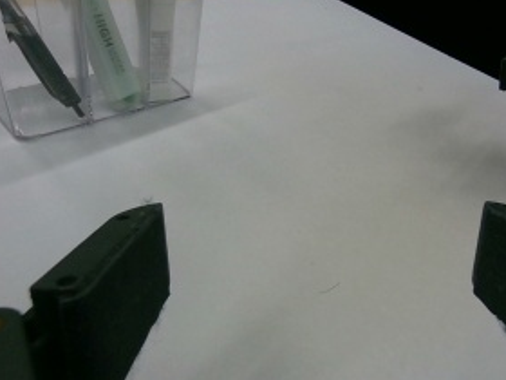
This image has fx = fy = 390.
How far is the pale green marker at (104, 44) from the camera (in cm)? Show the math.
Actual size: about 2.0 cm
Opposite edges: (90, 50), (122, 38)
Size in the image = sqrt((122 - 90)^2 + (50 - 38)^2) = 34 px
Distance = focal length * actual size / size in the image = 390 * 2.0 / 34 = 22.9 cm
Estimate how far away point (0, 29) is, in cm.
18.7
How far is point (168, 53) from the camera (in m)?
0.26
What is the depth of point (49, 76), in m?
0.22
